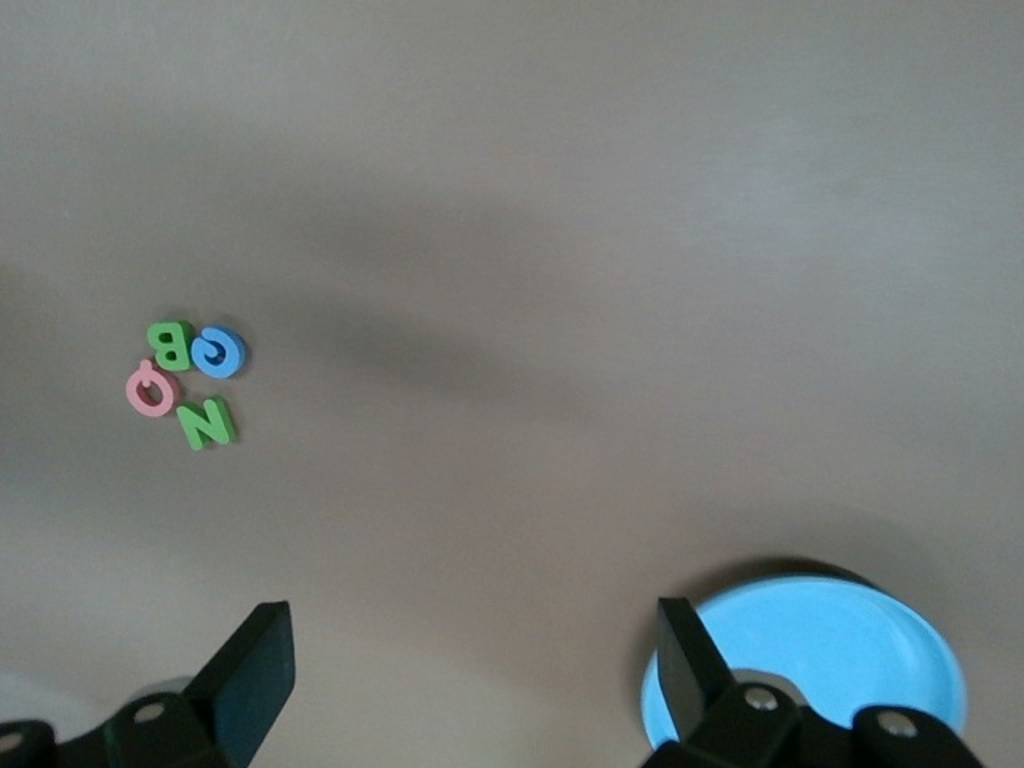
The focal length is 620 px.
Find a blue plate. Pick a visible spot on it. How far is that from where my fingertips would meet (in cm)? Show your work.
Where the fingertips would meet: pixel (474, 611), depth ≈ 16.4 cm
Blue plate: pixel (855, 648), depth ≈ 40.6 cm
Ahead = object depth - fingertip depth = 40.6 - 16.4 = 24.2 cm
Right of the fingertips ≈ 23.6 cm
Down from the fingertips ≈ 11.4 cm
Distance = √(ahead² + right² + down²) = √(24.2² + 23.6² + 11.4²) = 35.7 cm
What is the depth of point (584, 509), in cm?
40.3
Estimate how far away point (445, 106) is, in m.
0.341
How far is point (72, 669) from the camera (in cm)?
48.7
